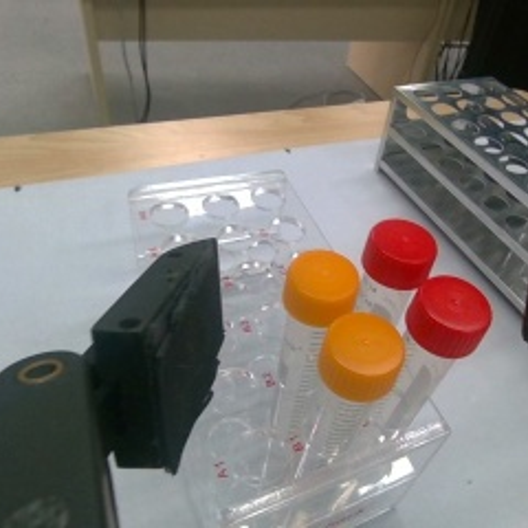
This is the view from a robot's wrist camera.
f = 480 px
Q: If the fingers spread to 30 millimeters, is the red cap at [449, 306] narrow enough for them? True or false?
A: True
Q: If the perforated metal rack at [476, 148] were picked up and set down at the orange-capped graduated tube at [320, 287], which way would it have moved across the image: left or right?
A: Left
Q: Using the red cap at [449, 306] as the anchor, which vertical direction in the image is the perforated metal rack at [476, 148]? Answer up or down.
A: Up
